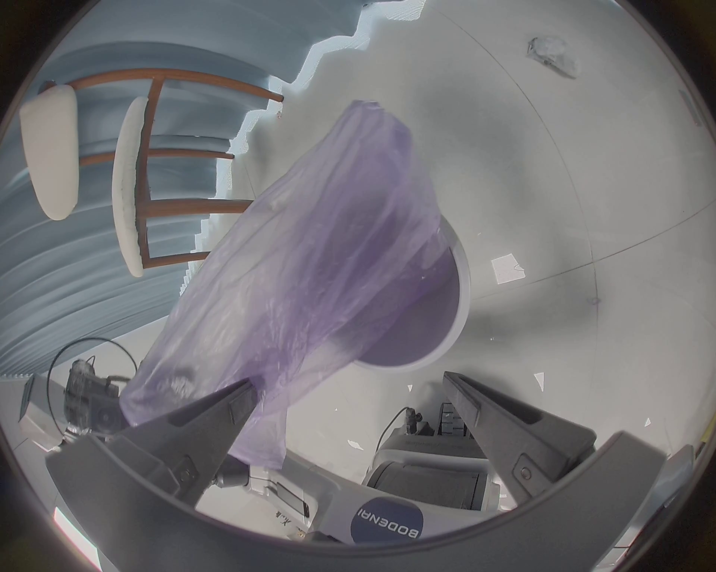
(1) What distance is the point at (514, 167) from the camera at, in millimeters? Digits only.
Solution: 260
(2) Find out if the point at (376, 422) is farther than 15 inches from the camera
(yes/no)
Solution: Yes
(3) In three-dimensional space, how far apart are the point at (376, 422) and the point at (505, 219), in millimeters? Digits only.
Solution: 728
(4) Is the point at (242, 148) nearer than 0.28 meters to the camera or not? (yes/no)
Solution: No
